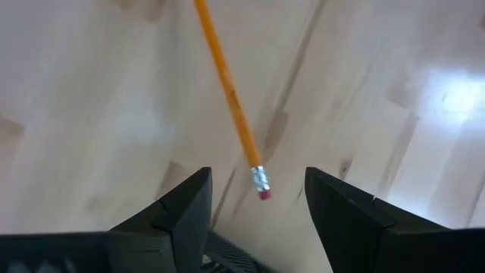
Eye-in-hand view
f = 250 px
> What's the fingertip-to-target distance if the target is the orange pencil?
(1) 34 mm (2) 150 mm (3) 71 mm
3
